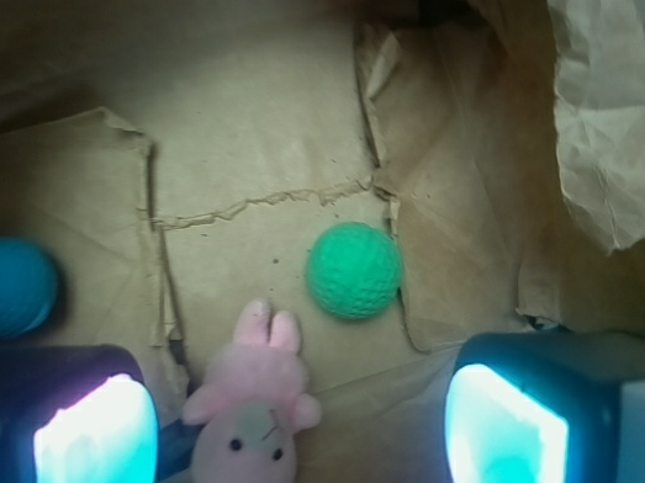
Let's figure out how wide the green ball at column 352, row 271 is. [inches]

Around 1.5 inches, I'd say.

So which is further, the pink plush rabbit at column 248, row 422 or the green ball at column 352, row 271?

I think the green ball.

